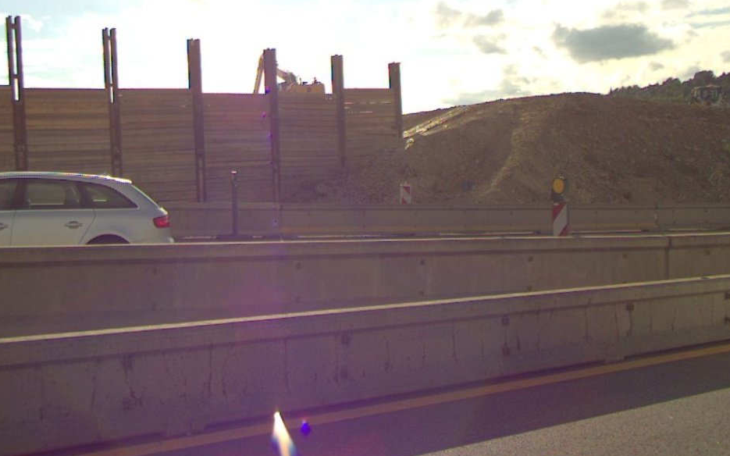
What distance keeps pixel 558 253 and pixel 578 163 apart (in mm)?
21605

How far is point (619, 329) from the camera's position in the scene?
698 centimetres

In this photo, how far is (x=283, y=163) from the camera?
28.9 meters

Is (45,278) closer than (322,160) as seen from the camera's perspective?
Yes

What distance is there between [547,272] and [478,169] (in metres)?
18.1

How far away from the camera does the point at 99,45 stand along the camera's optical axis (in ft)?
79.8

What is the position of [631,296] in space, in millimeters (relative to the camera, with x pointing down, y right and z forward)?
(558, 2269, 7033)

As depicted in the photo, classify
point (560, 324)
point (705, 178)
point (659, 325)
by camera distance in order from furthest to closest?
point (705, 178) > point (659, 325) > point (560, 324)

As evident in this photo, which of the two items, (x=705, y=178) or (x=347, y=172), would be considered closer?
(x=347, y=172)

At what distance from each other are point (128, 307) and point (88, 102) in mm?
18838

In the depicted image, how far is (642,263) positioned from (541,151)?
2016cm

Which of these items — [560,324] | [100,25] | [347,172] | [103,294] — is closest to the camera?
[560,324]

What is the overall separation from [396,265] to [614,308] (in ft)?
7.80

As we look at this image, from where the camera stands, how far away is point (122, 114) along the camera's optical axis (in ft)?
81.2

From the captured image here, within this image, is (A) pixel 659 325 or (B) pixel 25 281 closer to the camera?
(B) pixel 25 281

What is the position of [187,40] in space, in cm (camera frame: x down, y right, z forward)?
(-626, -619, 2604)

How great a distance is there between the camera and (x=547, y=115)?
108ft

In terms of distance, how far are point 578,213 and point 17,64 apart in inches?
682

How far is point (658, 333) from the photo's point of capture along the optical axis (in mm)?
7277

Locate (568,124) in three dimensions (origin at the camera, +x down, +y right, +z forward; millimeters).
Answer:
(-4203, 8400, 33224)

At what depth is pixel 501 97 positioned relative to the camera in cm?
3519

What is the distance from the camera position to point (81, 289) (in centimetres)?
678

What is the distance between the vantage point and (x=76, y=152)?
23.8 metres
